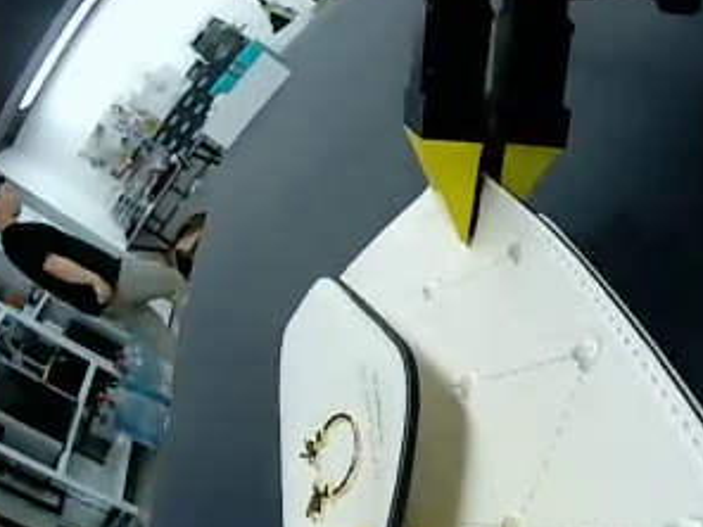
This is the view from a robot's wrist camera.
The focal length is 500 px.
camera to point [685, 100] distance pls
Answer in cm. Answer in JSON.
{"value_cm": 19}
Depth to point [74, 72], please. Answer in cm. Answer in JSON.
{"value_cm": 487}
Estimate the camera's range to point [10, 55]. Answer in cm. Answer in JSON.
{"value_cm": 416}
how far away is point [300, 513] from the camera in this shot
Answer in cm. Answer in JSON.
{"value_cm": 15}
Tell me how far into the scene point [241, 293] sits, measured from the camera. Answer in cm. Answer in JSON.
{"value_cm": 52}
